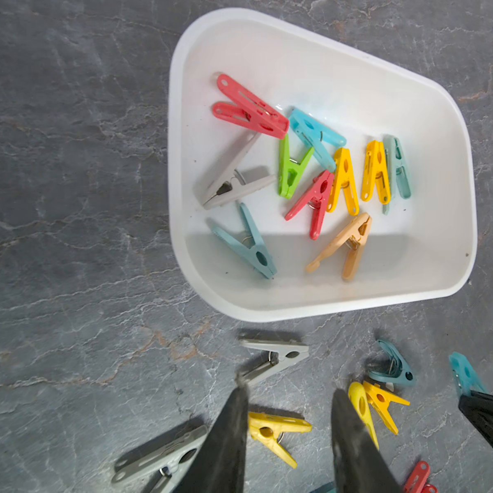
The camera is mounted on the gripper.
If we want the gripper closer to the yellow clothespin near (265, 425), do we nudge it right or left?
Answer: left
Is the white storage box near (361, 95) on the right-hand or left-hand side of the pale grey A-shaped plastic clothespin near (287, 353) in this picture?
Answer: right
Which is it in the photo: is the white storage box near (361, 95) up or down from the yellow clothespin near (265, 425)?
Answer: up
which way does the white storage box near (361, 95) move in the image to get to the pale grey A-shaped plastic clothespin near (287, 353), up or down?
Answer: down
